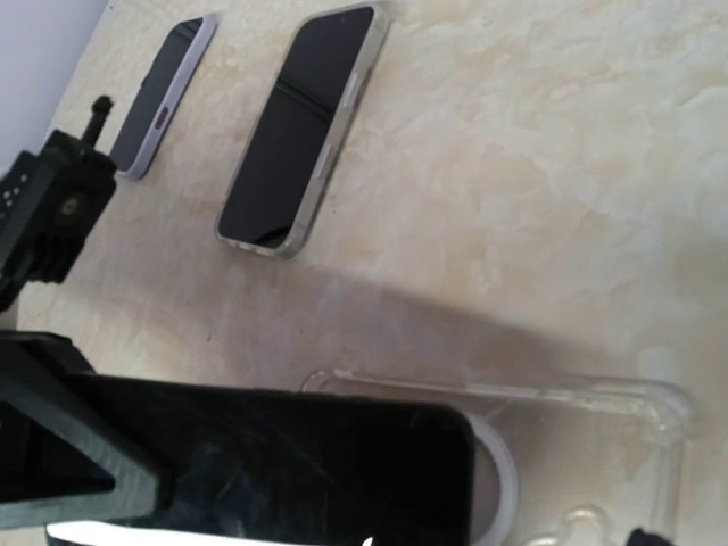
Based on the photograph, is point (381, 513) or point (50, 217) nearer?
point (381, 513)

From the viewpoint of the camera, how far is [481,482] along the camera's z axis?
191mm

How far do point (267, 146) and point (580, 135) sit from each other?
17.9cm

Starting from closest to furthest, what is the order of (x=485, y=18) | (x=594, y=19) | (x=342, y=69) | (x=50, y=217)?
(x=50, y=217) < (x=594, y=19) < (x=485, y=18) < (x=342, y=69)

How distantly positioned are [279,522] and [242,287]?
0.168 meters

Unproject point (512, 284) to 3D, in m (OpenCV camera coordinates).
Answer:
(0.057, 0.004, 0.209)

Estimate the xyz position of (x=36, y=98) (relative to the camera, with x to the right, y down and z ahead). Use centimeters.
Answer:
(-46.3, -25.2, 75.3)

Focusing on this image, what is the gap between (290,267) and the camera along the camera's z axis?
0.963 ft

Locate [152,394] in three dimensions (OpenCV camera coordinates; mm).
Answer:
(-66, 39, 179)

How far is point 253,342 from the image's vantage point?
29.3 centimetres

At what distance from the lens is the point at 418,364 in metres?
0.225

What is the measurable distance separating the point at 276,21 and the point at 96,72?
1.277 feet

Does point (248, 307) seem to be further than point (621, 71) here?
Yes

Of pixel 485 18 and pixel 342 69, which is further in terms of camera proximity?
pixel 342 69

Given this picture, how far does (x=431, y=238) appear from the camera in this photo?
24.1 cm

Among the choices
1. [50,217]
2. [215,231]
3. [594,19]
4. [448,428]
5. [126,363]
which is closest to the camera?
[448,428]

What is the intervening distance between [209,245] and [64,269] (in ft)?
0.476

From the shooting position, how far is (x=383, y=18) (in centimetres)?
30.4

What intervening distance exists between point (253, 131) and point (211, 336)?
0.124 meters

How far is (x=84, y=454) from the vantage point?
0.183 metres

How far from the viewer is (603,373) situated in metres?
0.177

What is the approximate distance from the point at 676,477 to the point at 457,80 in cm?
19.0

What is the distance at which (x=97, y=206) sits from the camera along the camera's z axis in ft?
0.680
